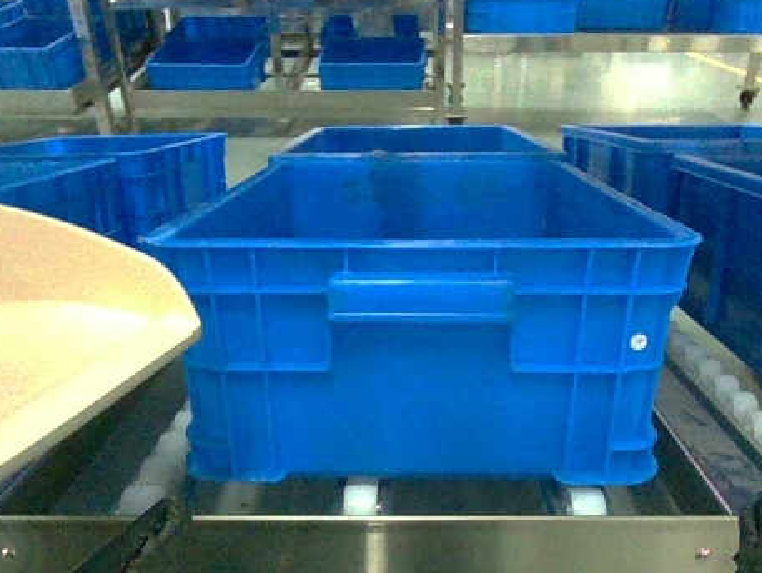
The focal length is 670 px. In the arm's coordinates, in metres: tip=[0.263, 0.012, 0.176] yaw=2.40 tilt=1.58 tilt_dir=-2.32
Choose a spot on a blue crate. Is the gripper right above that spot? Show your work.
Blue crate: at (411, 315)
Spot straight below the gripper: below the picture
Offset right in the picture ≈ -0.005 m
Offset up in the picture ≈ 0.263 m
Picture right, in the arm's axes = (cos(yaw), sin(yaw)) = (cos(2.40), sin(2.40)) = (-0.737, 0.675)
Picture up, in the arm's axes = (-sin(yaw), cos(yaw)) = (-0.675, -0.737)
Move = offset right × picture right + offset up × picture up = -0.005 × (-0.737, 0.675) + 0.263 × (-0.675, -0.737) = (-0.174, -0.197) m
New position = tip + move = (0.263, 0.012) + (-0.174, -0.197) = (0.089, -0.185) m
Distance to move = √((-0.174)² + (-0.197)²) = 0.263 m
Lined up (within 0.02 m)? 0.263 ≥ 0.02, so no
